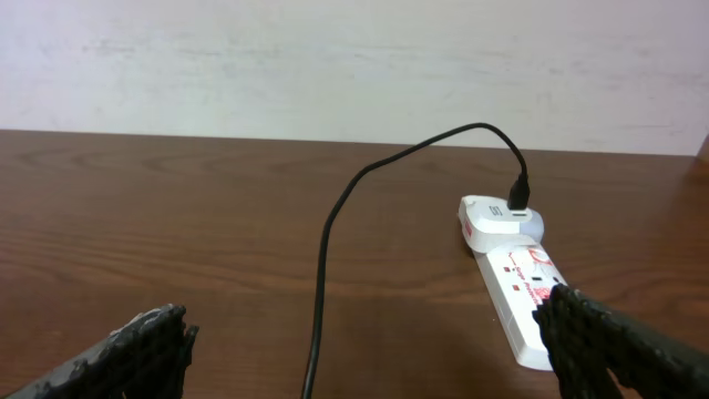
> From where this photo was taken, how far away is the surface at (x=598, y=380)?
Depth: 68 millimeters.
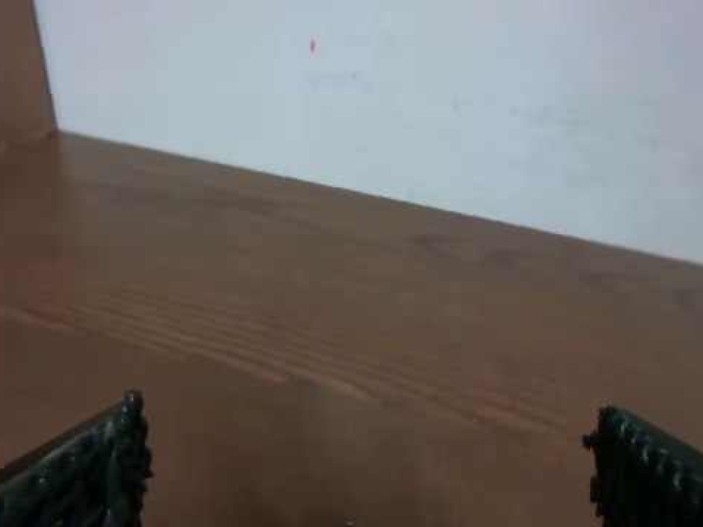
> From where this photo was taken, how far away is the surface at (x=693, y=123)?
Depth: 512 millimeters.
